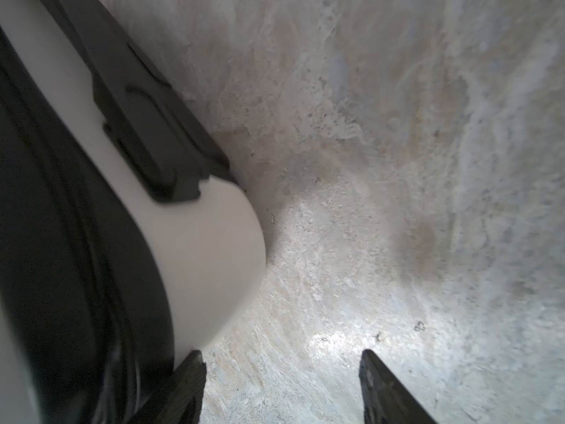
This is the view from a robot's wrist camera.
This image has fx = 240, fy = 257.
(1) How far is the surface at (248, 403) from where the picture was taken?
Solution: The surface at (248, 403) sits about 20 centimeters away.
(2) How far is the surface at (311, 139) from where the picture was taken?
Solution: The surface at (311, 139) sits about 13 centimeters away.
(3) Where along the depth axis is the surface at (354, 393), counting from the camera?
Solution: Around 14 centimeters.
(4) Report the depth value at the surface at (253, 388).
Solution: Approximately 19 centimeters.
